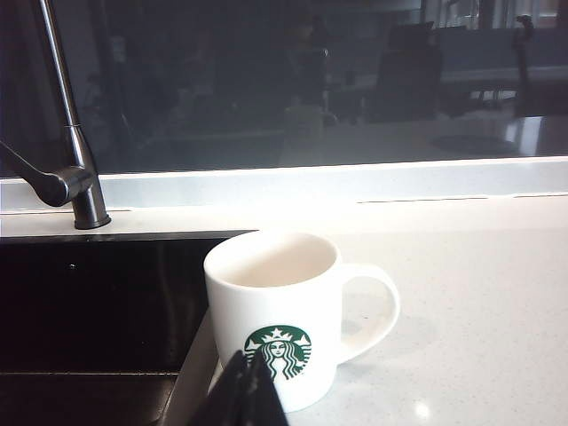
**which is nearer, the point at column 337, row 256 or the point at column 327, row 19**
the point at column 337, row 256

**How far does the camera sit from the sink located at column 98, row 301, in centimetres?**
54.2 centimeters

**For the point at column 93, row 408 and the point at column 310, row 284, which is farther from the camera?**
the point at column 93, row 408

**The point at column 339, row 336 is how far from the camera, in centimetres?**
26.1 centimeters

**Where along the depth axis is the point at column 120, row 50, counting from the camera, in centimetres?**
57.5 centimeters

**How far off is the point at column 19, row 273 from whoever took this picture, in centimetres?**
53.6 centimeters

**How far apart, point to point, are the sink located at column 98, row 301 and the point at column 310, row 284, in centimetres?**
42.2 centimeters

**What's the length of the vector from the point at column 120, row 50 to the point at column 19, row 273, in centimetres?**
33.5 centimeters

